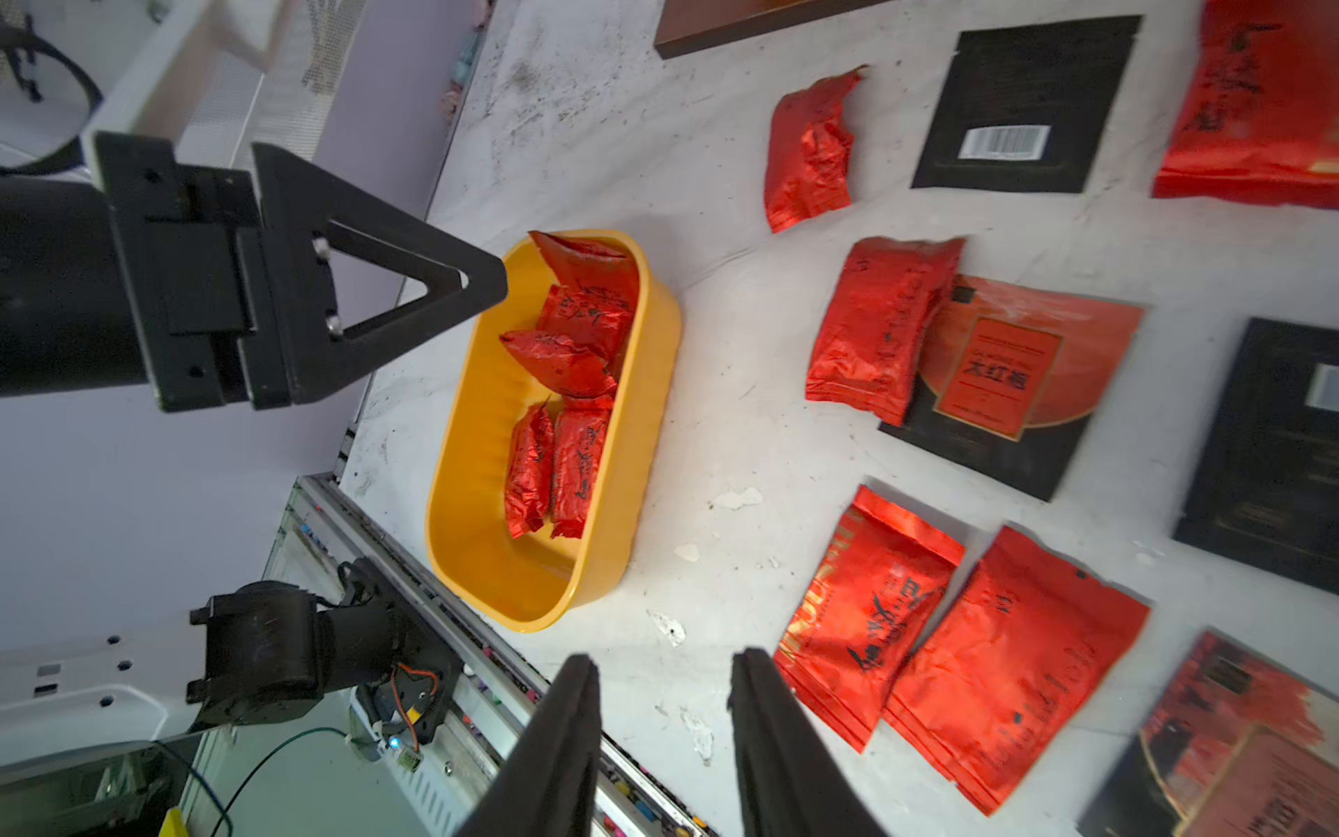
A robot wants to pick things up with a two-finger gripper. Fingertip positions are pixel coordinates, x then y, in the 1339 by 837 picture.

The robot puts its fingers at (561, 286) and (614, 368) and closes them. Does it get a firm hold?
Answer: No

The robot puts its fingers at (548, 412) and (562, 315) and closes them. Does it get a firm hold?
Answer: Yes

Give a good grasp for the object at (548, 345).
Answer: [[545, 400], [563, 325]]

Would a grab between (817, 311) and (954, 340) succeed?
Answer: Yes

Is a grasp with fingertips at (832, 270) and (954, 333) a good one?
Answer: Yes

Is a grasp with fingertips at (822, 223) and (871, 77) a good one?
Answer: Yes

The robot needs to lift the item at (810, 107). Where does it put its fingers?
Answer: [[757, 170], [877, 141]]

